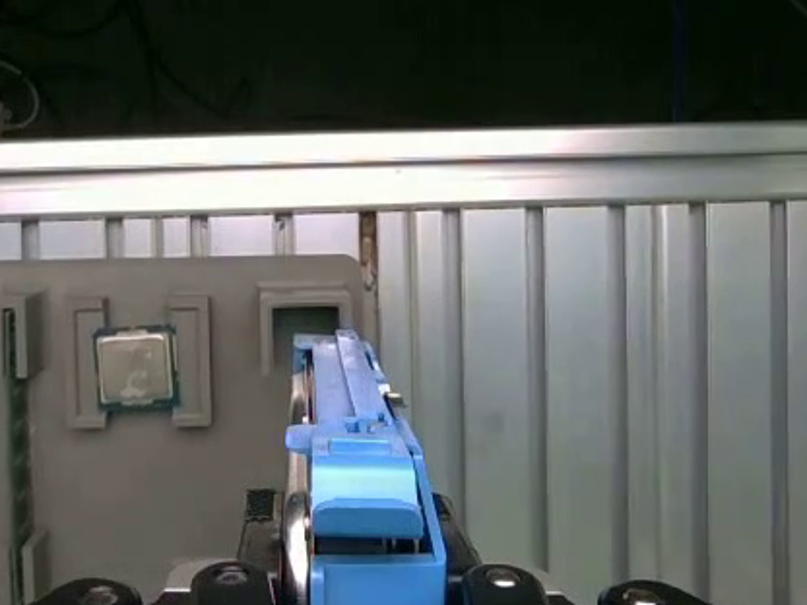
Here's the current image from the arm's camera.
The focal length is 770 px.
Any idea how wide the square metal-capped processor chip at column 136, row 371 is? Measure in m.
around 0.036 m
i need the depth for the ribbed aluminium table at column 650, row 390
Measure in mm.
around 370 mm
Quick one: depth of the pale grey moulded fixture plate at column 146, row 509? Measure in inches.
around 13.9 in
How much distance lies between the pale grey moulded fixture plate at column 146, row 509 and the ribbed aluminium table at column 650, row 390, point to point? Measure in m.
around 0.247 m
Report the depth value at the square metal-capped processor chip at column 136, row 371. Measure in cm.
around 34.2 cm
